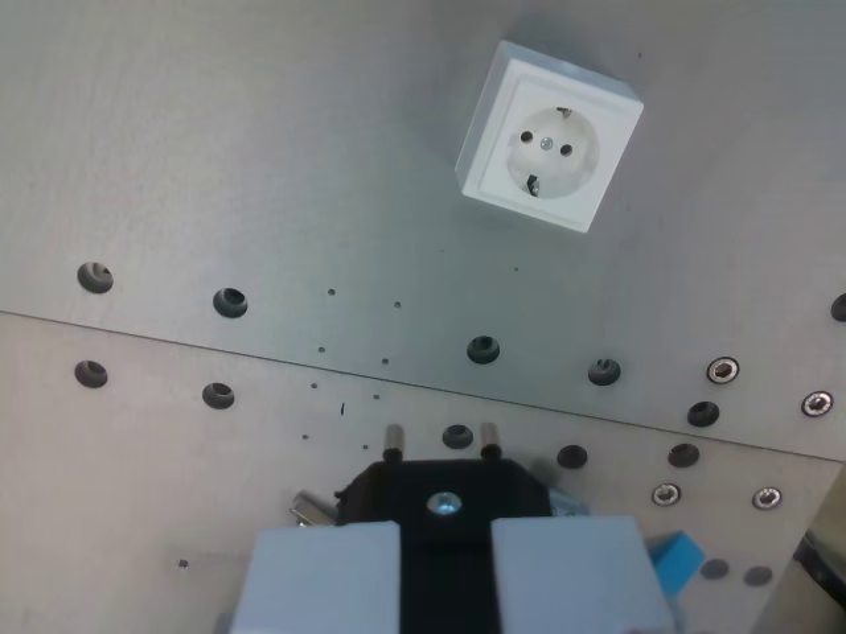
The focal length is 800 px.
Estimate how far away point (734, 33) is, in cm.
36.9
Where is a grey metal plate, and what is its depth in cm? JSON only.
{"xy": [262, 148], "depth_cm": 39.4}
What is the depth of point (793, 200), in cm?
40.6
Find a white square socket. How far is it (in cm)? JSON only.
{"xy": [553, 124], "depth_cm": 35.0}
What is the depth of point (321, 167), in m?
0.398
